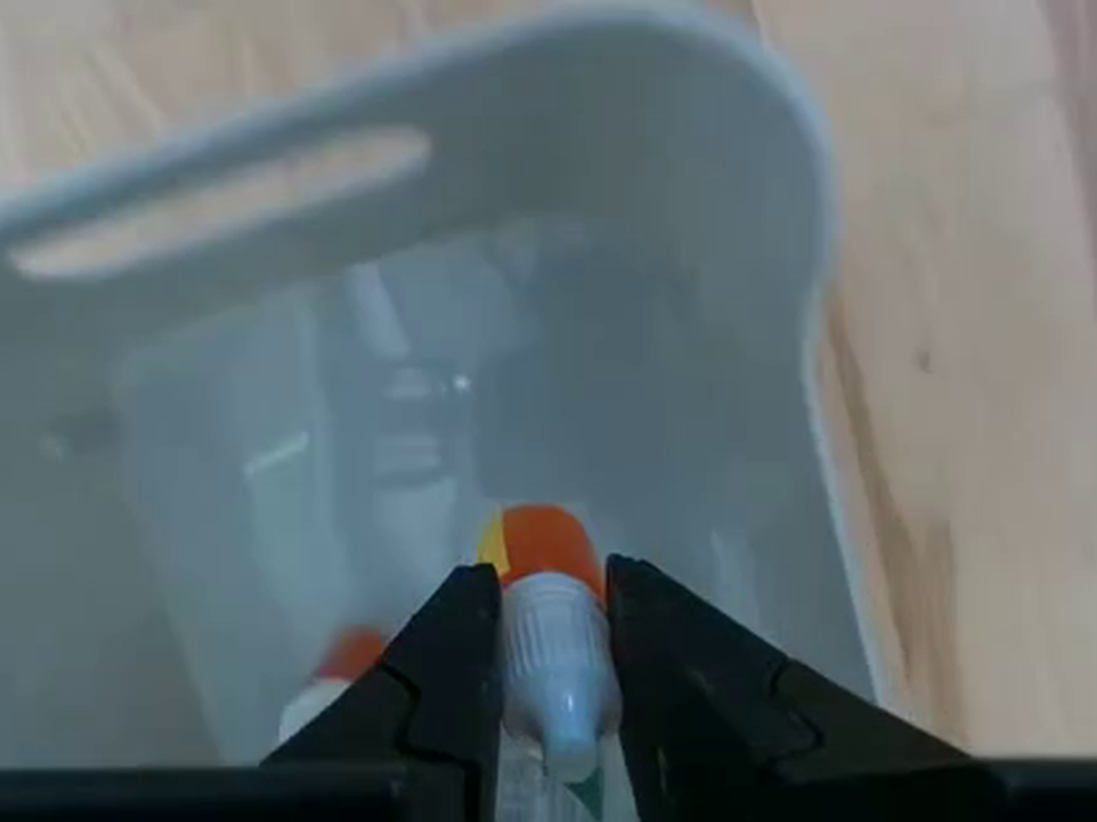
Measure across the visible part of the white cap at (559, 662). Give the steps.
True size ≈ 2.4 cm
Edge pixels: (555, 571), (566, 779)
Apparent size = sqrt((566 - 555)^2 + (779 - 571)^2) = 208 px
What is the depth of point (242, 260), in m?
0.167
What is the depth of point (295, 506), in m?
0.176
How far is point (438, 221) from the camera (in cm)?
16.0
